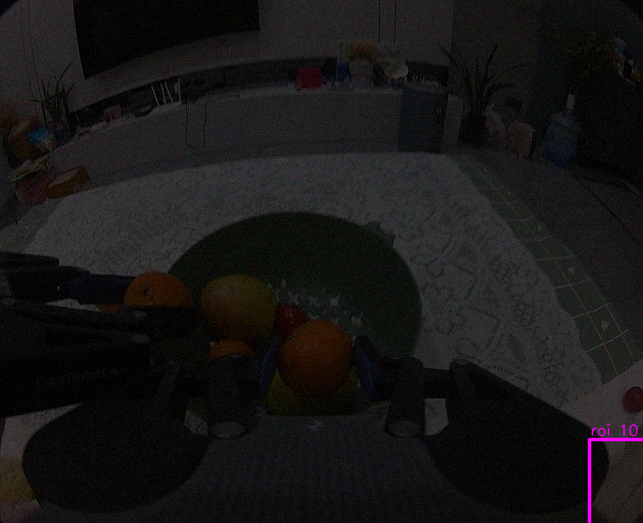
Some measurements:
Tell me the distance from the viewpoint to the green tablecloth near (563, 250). approx. 350 mm
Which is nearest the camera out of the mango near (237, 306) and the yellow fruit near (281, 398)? the yellow fruit
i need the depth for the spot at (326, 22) approx. 1319 mm
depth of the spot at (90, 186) approx. 1504 mm
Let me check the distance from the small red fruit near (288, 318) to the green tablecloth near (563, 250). approx. 422 mm
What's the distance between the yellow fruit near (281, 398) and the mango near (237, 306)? approx. 82 mm
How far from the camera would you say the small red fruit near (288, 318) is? approx. 257 mm
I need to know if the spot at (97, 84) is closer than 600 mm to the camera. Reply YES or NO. NO
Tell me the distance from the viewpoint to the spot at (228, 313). approx. 228 mm
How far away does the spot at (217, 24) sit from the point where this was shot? approx. 1197 mm
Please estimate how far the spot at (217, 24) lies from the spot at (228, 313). approx. 1785 mm
